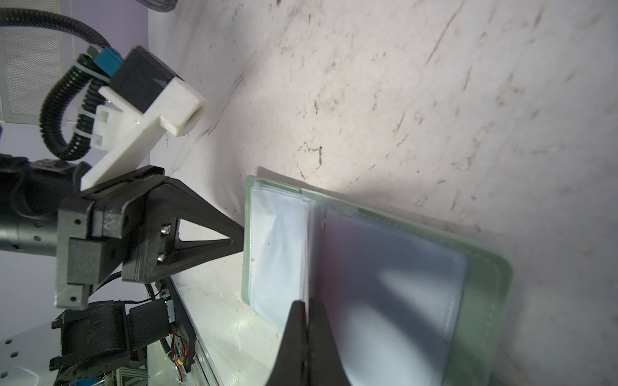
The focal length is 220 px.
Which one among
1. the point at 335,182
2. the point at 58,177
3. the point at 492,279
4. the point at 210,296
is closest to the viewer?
the point at 492,279

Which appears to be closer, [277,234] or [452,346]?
[452,346]

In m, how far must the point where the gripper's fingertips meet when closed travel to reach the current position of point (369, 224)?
0.047

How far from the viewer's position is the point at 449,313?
8.2cm

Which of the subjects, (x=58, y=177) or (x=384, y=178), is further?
(x=58, y=177)

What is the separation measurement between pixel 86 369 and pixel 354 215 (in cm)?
40.3

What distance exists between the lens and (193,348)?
33.1 cm

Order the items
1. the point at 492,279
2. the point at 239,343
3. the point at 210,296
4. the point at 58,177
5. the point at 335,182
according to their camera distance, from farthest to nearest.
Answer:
the point at 210,296 > the point at 239,343 > the point at 58,177 > the point at 335,182 > the point at 492,279

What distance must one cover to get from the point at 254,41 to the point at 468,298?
20.3 cm

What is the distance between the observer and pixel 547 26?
64mm

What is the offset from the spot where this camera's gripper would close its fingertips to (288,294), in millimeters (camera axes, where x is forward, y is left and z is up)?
(57, 12, -18)

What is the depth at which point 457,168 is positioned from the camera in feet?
0.268

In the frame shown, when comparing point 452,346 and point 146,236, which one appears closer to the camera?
point 452,346

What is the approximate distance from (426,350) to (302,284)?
7.3cm

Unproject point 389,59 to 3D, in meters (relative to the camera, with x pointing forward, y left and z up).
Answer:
(0.097, -0.038, 0.054)

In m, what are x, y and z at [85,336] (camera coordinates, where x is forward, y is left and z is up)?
(0.298, 0.302, -0.190)

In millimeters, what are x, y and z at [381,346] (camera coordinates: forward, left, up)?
(102, -36, -69)

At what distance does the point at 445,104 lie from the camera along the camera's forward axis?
0.083 m

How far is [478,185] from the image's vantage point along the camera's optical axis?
0.077m

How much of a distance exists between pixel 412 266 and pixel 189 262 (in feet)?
0.522

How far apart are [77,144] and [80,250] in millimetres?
75

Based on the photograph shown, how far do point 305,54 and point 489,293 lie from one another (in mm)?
141

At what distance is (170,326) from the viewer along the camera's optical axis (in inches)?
14.43

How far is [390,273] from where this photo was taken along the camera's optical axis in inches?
3.84

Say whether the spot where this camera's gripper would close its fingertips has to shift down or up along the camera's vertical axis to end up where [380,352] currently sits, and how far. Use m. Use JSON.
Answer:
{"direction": "down", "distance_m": 0.022}

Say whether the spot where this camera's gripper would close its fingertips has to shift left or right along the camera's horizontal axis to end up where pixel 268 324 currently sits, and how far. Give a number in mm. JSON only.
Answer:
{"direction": "left", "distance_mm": 31}

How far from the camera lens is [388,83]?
0.322 feet
